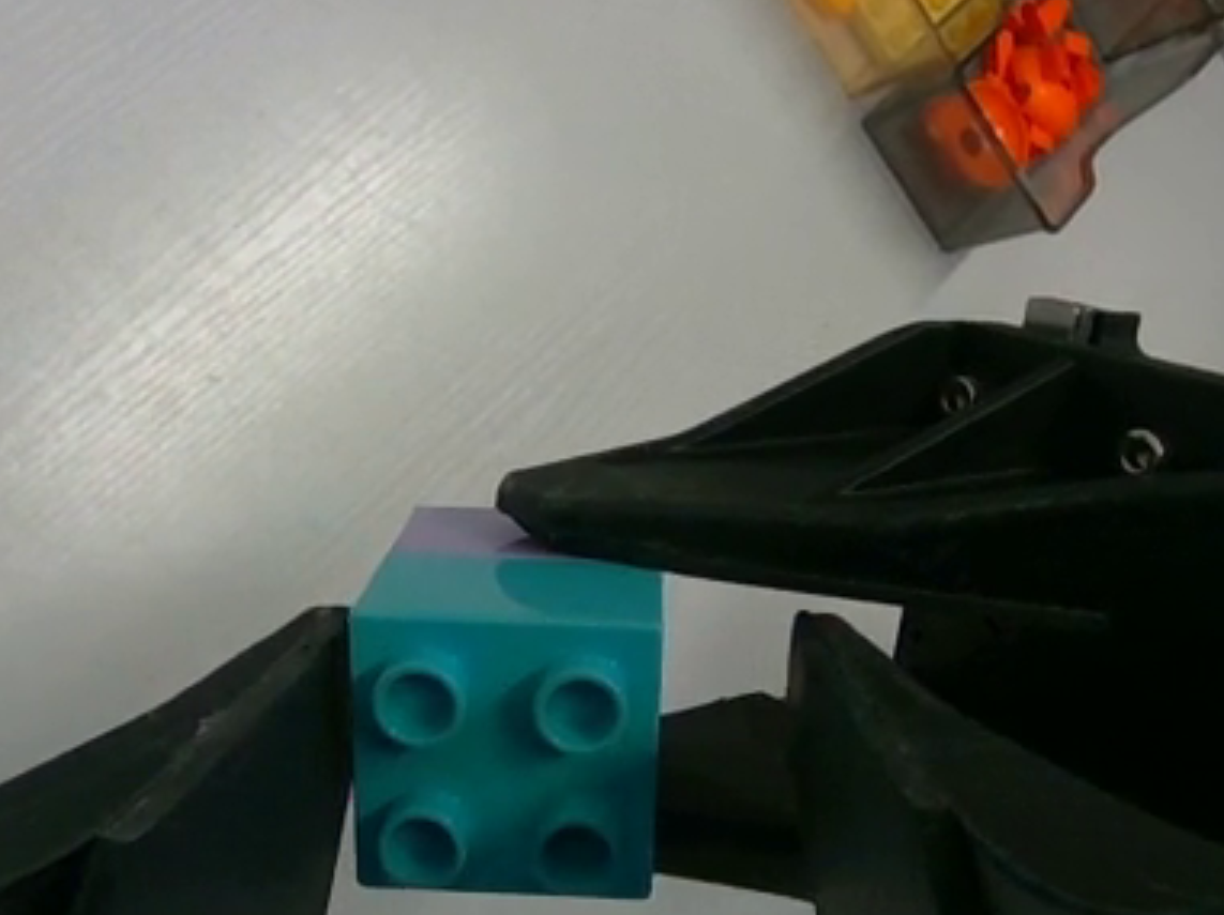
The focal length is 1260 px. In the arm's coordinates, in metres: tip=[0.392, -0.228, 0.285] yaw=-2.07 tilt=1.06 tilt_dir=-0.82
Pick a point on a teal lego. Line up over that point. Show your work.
Teal lego: at (505, 656)
Going straight down, the gripper lands at: (569, 636)
Error right in the image ≈ -0.015 m
Error up in the image ≈ -0.001 m
Image right, in the arm's axes = (cos(yaw), sin(yaw)) = (cos(-2.07), sin(-2.07)) = (-0.479, -0.878)
Image up, in the arm's axes = (-sin(yaw), cos(yaw)) = (0.878, -0.479)
Move = error right × image right + error up × image up = -0.015 × (-0.479, -0.878) + (-0.001) × (0.878, -0.479) = (0.006, 0.014) m
Target = tip + move = (0.392, -0.228) + (0.006, 0.014) = (0.398, -0.214) m
Distance to move = √(0.006² + 0.014²) = 0.015 m
Lined up already (within 0.02 m)? 0.015 < 0.02, so yes
